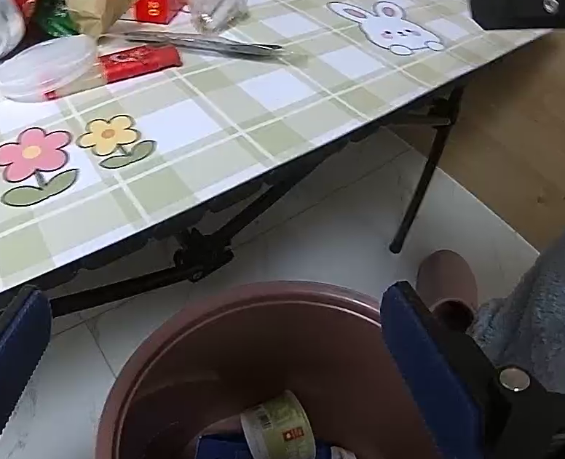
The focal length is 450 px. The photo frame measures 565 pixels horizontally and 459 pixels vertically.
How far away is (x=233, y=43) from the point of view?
27.2 centimetres

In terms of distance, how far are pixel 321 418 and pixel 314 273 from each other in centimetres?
33.8

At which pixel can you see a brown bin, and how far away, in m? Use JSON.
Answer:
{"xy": [134, 377], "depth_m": 0.281}

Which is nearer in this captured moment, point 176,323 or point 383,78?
point 383,78

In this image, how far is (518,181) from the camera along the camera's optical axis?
0.83 metres

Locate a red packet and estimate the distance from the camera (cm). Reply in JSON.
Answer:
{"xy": [134, 59], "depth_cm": 23.4}

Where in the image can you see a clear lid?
(44, 62)

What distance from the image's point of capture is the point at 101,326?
2.133 feet

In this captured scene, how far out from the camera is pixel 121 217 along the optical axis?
0.579 feet

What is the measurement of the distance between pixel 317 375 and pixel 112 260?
0.988ft

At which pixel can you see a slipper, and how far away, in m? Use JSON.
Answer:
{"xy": [449, 270], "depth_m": 0.718}

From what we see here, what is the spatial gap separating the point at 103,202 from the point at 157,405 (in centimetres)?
21.1

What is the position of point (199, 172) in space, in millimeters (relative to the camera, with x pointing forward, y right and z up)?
(198, -37, 26)

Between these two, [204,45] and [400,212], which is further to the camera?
[400,212]

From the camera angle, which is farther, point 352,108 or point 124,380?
point 124,380

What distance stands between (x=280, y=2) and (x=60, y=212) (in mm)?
258

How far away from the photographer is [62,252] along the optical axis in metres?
0.16

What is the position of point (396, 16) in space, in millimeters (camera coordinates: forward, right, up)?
(344, 103, 177)

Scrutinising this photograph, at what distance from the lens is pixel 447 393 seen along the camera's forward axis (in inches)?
3.15

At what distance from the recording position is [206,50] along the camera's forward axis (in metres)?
0.27

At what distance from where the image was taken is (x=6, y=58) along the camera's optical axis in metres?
0.24
